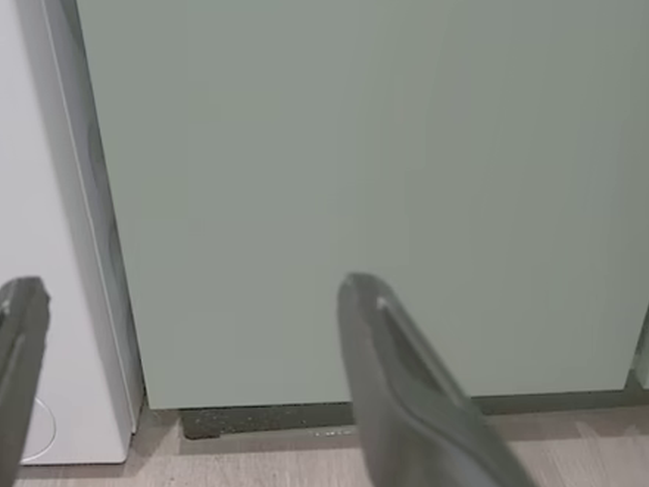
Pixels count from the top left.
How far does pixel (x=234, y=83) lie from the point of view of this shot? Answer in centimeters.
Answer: The depth is 49.9cm.
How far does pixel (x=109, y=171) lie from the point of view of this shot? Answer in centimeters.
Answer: The depth is 52.2cm.
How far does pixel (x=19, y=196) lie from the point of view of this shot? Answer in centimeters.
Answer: The depth is 50.8cm.
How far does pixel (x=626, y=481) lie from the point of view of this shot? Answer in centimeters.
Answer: The depth is 73.1cm.
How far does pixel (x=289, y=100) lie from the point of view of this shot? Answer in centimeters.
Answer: The depth is 51.2cm.
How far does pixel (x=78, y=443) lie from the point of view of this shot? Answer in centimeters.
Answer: The depth is 66.3cm.
